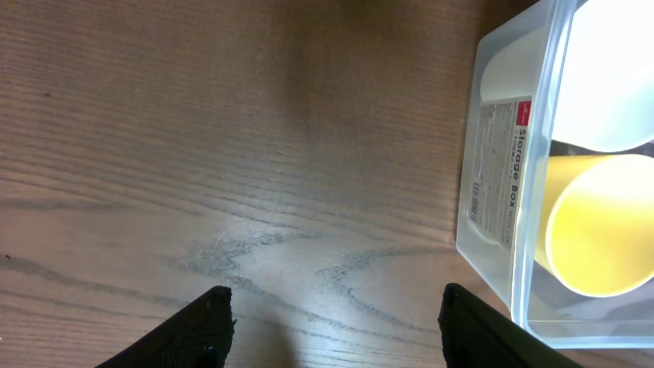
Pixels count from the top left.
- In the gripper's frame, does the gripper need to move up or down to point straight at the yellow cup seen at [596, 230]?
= down
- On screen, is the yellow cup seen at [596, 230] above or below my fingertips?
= Above.
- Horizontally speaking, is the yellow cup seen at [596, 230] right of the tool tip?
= Yes.
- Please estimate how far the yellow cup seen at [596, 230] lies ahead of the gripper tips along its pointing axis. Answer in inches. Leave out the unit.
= 3.8
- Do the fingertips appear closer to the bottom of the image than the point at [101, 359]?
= No.
